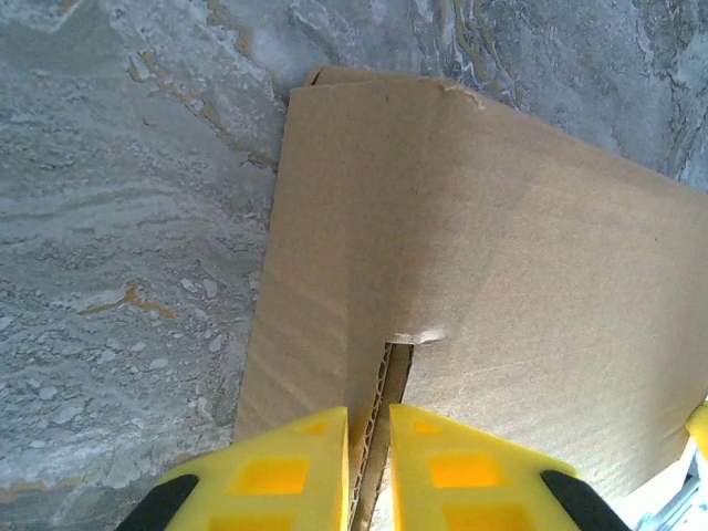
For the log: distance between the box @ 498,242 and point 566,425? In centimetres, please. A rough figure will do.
9 cm
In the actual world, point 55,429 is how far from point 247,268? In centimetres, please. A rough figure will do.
6 cm
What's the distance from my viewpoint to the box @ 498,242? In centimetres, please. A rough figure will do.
10 cm
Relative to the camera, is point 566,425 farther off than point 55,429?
Yes
